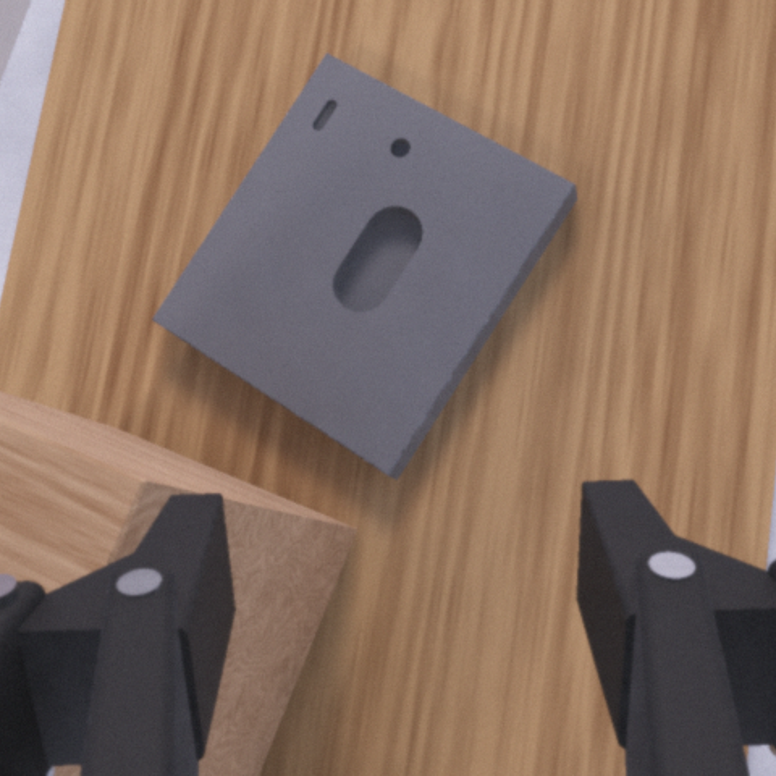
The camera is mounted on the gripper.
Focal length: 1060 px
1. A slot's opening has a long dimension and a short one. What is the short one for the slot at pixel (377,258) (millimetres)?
20 mm
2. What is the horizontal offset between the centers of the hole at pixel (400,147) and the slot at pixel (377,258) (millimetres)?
40 mm
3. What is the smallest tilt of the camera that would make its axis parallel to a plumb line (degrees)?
17°
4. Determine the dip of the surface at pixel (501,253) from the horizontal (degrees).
0°
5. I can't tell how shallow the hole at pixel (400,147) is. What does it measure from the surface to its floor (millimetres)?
5 mm
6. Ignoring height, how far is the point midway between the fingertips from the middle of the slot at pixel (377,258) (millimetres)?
116 mm
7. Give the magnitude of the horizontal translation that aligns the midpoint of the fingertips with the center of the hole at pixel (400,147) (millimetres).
150 mm
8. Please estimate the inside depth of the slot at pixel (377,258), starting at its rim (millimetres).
9 mm
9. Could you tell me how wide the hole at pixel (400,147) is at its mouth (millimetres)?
7 mm
